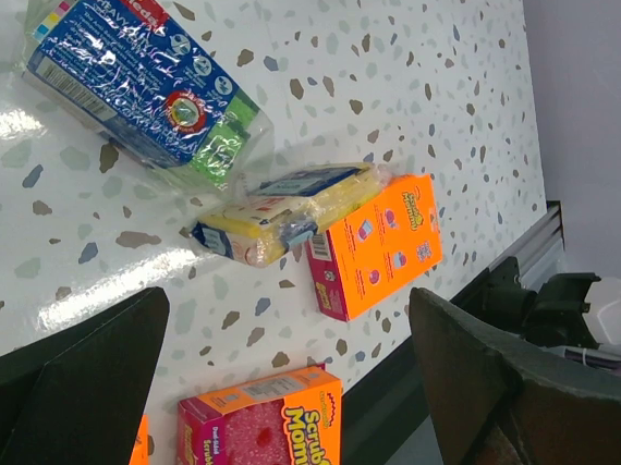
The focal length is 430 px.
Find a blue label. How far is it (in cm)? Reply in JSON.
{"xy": [118, 57], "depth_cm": 21.9}
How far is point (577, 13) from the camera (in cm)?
63.7
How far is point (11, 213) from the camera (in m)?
0.252
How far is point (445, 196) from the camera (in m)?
0.545
